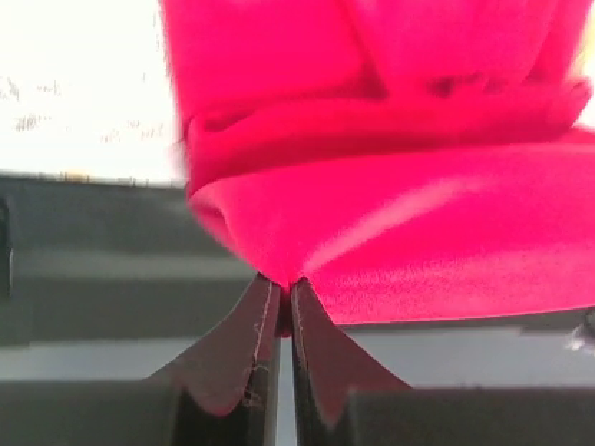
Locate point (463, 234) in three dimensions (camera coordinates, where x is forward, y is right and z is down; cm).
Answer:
(16.7, 4.9, 0.3)

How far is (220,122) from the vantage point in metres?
0.251

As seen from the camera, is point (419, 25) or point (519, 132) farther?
point (519, 132)

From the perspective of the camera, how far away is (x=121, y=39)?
22.3cm

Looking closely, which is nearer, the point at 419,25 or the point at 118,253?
the point at 419,25

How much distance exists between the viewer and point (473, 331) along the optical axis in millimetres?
464

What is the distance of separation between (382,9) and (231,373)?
0.648 ft

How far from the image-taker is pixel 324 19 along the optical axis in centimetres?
23.7

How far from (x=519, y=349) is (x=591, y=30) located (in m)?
0.307

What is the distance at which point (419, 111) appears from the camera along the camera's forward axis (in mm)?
263

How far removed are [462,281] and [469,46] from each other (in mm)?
142

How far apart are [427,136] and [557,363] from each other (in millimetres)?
384

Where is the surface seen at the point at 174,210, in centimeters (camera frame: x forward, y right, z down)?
(29.0, -6.4, -0.7)

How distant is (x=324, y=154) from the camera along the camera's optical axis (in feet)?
0.842

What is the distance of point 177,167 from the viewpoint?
27.3cm

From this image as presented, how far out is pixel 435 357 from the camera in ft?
1.555

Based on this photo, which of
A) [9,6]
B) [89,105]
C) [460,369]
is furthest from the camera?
[460,369]

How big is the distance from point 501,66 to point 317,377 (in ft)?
0.765

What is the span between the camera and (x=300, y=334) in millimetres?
99

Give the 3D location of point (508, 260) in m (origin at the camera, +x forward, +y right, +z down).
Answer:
(0.167, 0.062, 0.011)

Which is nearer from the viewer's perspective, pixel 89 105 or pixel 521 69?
pixel 89 105

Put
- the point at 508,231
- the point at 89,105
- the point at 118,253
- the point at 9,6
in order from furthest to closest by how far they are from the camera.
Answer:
the point at 118,253, the point at 89,105, the point at 9,6, the point at 508,231

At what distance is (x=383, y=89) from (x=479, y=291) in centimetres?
12.6
